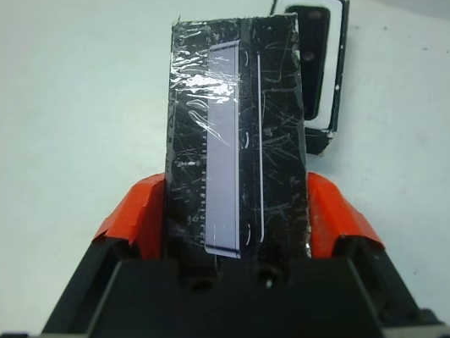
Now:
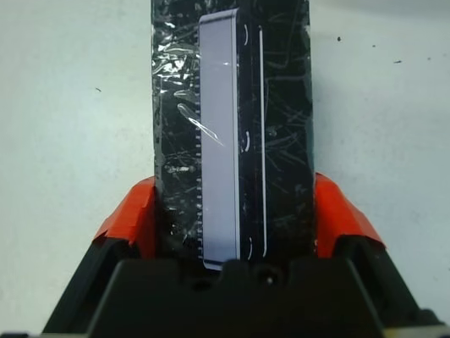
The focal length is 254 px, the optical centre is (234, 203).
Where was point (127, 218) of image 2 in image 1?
on the gripper
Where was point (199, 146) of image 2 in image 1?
moved
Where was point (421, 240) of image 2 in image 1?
[398, 142]
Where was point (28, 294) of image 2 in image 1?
[145, 111]
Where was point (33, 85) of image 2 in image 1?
[186, 18]
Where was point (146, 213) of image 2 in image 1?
on the gripper
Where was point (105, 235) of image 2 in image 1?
on the gripper
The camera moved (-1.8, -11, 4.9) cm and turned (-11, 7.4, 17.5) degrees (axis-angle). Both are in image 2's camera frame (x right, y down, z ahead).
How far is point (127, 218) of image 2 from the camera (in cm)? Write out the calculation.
In image 1: it moves with the camera, so can't triangulate
Depth by eye ≈ 8.6 cm
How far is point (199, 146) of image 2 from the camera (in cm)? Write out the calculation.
In image 1: it moved, so can't triangulate
Depth by eye ≈ 9.9 cm
